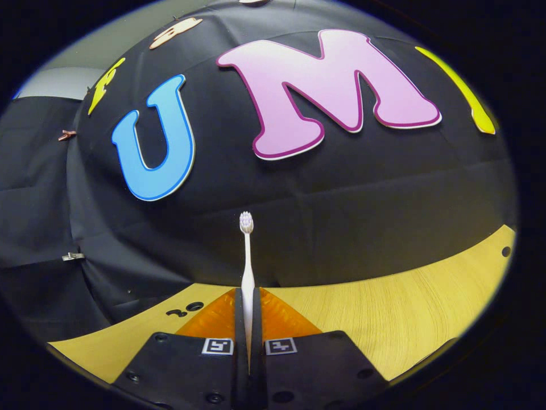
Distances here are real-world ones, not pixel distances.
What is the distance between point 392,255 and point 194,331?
36.7 cm

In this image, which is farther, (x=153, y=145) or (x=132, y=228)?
(x=132, y=228)

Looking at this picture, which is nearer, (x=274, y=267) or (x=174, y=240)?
(x=274, y=267)

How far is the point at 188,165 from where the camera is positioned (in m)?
0.346

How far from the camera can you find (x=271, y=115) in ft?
0.925

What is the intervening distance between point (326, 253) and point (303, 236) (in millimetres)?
60

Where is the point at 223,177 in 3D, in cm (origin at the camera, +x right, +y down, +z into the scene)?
(-9.4, -6.0, 34.2)

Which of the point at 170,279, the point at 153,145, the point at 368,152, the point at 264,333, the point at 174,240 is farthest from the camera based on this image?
the point at 170,279

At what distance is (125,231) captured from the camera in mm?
474

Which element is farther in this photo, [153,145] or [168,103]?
[153,145]

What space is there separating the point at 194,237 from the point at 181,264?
137 mm

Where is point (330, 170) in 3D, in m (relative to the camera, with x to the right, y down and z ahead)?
(0.097, -0.064, 0.290)

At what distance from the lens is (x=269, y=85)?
264mm

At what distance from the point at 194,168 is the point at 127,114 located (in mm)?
332

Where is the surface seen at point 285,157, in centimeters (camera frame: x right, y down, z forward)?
(2.2, -9.0, 30.0)

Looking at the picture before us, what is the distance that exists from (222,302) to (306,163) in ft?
0.853

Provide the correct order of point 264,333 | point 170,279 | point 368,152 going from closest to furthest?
point 264,333 < point 368,152 < point 170,279

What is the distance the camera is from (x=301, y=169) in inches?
11.88

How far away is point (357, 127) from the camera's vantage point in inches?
9.93

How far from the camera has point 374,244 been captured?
30.6 cm

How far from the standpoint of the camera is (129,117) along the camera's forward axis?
34.7 centimetres

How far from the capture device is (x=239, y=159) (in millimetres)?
323

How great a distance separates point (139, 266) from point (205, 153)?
0.515m
